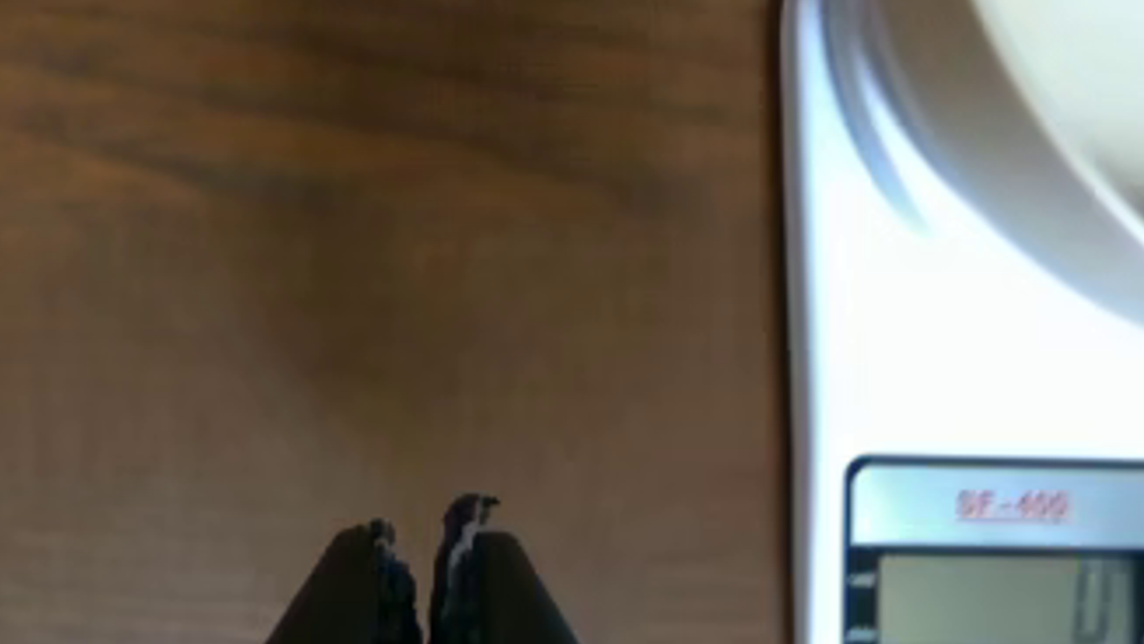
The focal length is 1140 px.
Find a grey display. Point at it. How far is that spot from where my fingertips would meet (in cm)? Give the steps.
Where the fingertips would meet: at (421, 600), depth ≈ 9.5 cm
Grey display: at (970, 603), depth ≈ 22.0 cm
Forward = object depth − fingertip depth = 22.0 − 9.5 = 12.5 cm
Right of the fingertips ≈ 10.6 cm
Down from the fingertips ≈ 4.5 cm
Straight-line distance = √(forward² + right² + down²) = √(12.5² + 10.6² + 4.5²) = 17.0 cm
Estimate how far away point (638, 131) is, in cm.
25.5
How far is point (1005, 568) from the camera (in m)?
0.22
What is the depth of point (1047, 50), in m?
0.22
